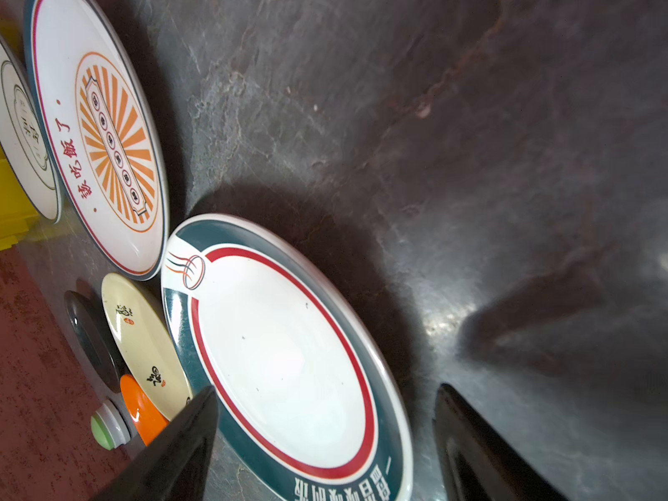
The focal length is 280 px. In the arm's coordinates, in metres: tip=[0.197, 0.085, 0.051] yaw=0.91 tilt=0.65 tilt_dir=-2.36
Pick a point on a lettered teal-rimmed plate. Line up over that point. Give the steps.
Lettered teal-rimmed plate: at (272, 338)
Spot straight below the gripper: (356, 357)
Gap right in the image ≈ -0.057 m
Gap up in the image ≈ -0.024 m, ignoring height (the point only appears above the landing spot because of the viewpoint)
Image right, in the arm's axes = (cos(yaw), sin(yaw)) = (cos(0.91), sin(0.91)) = (0.614, 0.790)
Image up, in the arm's axes = (-sin(yaw), cos(yaw)) = (-0.790, 0.614)
Move = gap right × image right + gap up × image up = -0.057 × (0.614, 0.790) + (-0.024) × (-0.790, 0.614) = (-0.016, -0.060) m
New position = tip + move = (0.197, 0.085) + (-0.016, -0.060) = (0.181, 0.025) m
Length of the move = √((-0.016)² + (-0.060)²) = 0.062 m
Lined up already (within 0.02 m)? 0.062 ≥ 0.02, so no
